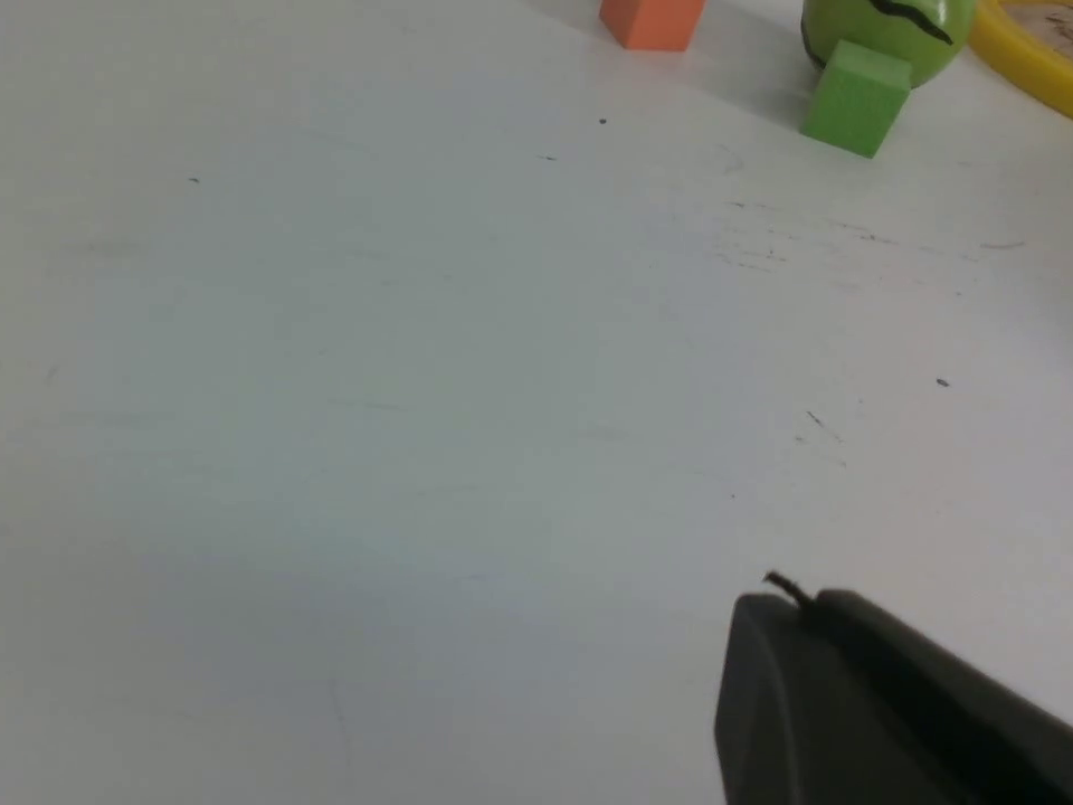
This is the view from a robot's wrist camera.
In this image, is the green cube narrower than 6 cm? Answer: yes
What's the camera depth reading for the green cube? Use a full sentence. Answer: The distance between the lens and the green cube is 45.5 cm.
